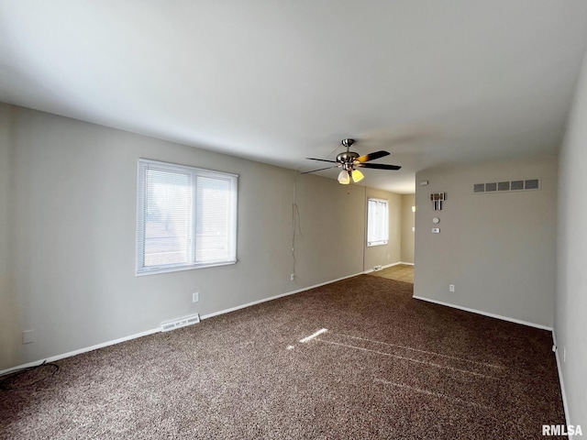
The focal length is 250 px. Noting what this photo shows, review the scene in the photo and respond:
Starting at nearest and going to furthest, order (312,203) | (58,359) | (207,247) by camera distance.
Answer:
1. (58,359)
2. (207,247)
3. (312,203)

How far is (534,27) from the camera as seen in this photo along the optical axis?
1.28 m

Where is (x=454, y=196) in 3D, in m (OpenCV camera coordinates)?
(2.88, -0.42, 4.42)

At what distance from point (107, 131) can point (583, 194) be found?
165 inches

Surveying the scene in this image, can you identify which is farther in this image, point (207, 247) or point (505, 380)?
point (207, 247)

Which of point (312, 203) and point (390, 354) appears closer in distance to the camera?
point (390, 354)

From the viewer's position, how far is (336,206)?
598 cm

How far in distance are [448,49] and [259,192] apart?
3340mm

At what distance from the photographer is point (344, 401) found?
2.01m

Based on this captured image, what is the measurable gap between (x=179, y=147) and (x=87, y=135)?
98 cm

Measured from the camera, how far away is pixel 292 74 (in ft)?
5.80

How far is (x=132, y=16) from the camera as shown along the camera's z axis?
129 centimetres

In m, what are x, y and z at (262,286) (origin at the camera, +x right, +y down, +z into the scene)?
(-0.56, 1.21, 4.48)

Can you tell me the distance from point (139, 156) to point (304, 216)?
310cm

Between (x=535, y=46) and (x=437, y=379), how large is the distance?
2.62m

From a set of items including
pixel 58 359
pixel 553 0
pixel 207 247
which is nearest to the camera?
pixel 553 0

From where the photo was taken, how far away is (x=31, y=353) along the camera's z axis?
7.97 ft

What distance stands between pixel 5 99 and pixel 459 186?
5.94 meters

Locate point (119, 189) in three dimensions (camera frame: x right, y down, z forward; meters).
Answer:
(-2.06, -0.36, 2.93)

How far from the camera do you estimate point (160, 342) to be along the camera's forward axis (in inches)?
116

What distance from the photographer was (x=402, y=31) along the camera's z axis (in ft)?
4.38

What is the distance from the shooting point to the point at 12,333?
7.69ft

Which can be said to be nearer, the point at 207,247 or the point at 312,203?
the point at 207,247
